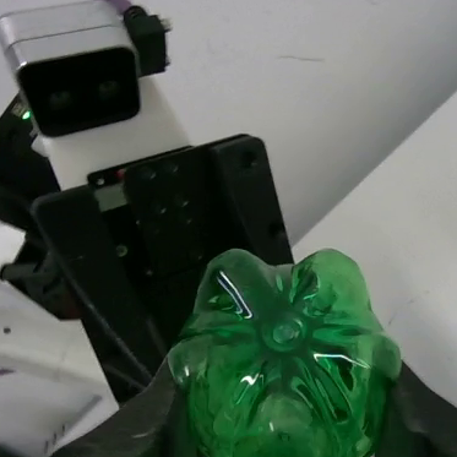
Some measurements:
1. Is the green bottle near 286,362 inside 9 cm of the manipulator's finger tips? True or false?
True
